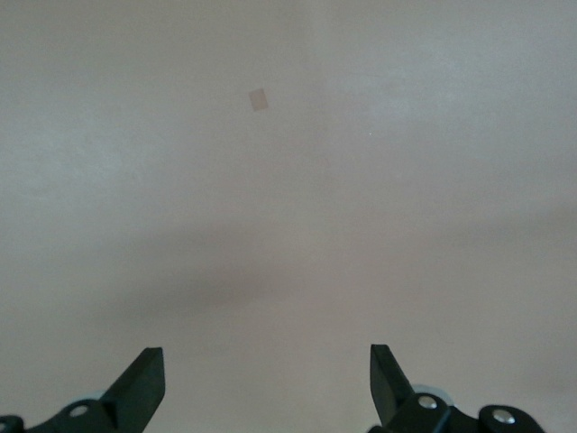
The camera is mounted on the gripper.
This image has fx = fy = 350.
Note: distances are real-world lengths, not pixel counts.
spatial distance the point at (237, 86) to the point at (489, 151) = 40cm
d(the point at (126, 57), the point at (479, 327)) = 71cm
camera-to-point at (479, 309) distance = 58cm
the point at (259, 133) ↔ the point at (447, 383) distance = 54cm
the point at (259, 133) depth estimate = 54cm
measured depth of the point at (489, 151) = 53cm
